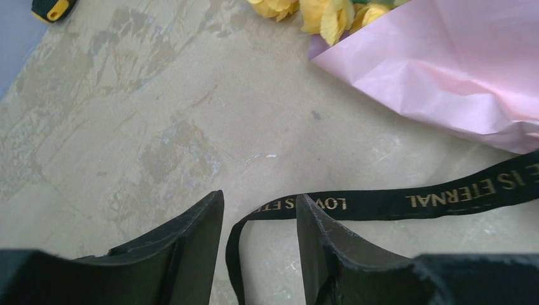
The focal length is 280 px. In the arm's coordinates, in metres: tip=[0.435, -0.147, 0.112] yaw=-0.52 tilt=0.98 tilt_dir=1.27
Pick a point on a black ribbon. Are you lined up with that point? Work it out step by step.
Black ribbon: pixel (504, 185)
Where the gripper would land, going straight down: (298, 193)
Error right in the image ≈ 0.137 m
Error up in the image ≈ 0.008 m
Image right, in the arm's axes = (cos(yaw), sin(yaw)) = (cos(-0.52), sin(-0.52)) = (0.868, -0.497)
Image up, in the arm's axes = (-sin(yaw), cos(yaw)) = (0.497, 0.868)
Move = error right * image right + error up * image up = 0.137 * (0.868, -0.497) + 0.008 * (0.497, 0.868) = (0.123, -0.061) m
Target = tip + move = (0.435, -0.147) + (0.123, -0.061) = (0.558, -0.208) m
Distance to move = sqrt(0.123^2 + (-0.061)^2) = 0.137 m
Lined up (within 0.02 m)? 0.137 >= 0.02, so no
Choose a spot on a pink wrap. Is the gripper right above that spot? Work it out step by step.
Pink wrap: pixel (442, 60)
Where the gripper would land, going straight down: (298, 193)
Error right in the image ≈ 0.107 m
Error up in the image ≈ 0.091 m
Image right, in the arm's axes = (cos(yaw), sin(yaw)) = (cos(-0.52), sin(-0.52)) = (0.868, -0.497)
Image up, in the arm's axes = (-sin(yaw), cos(yaw)) = (0.497, 0.868)
Move = error right * image right + error up * image up = 0.107 * (0.868, -0.497) + 0.091 * (0.497, 0.868) = (0.138, 0.026) m
Target = tip + move = (0.435, -0.147) + (0.138, 0.026) = (0.573, -0.121) m
Distance to move = sqrt(0.138^2 + 0.026^2) = 0.140 m
Lined up (within 0.02 m)? 0.140 >= 0.02, so no
